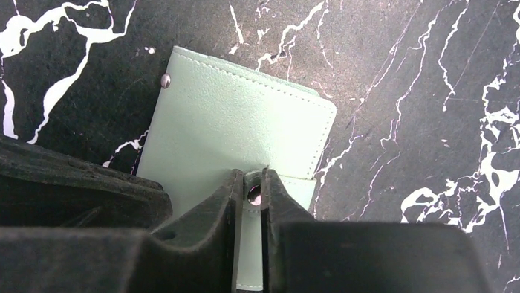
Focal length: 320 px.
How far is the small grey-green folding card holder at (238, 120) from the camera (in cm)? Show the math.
Real size: about 8.2 cm
Edges: (151, 125), (313, 173)
Size in pixels = sqrt((313 - 151)^2 + (173 - 125)^2) = 169 px
Depth = focal length * real size / size in pixels = 320 * 8.2 / 169 = 15.5 cm
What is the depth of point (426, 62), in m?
0.17
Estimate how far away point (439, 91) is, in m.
0.17
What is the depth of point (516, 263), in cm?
20.1
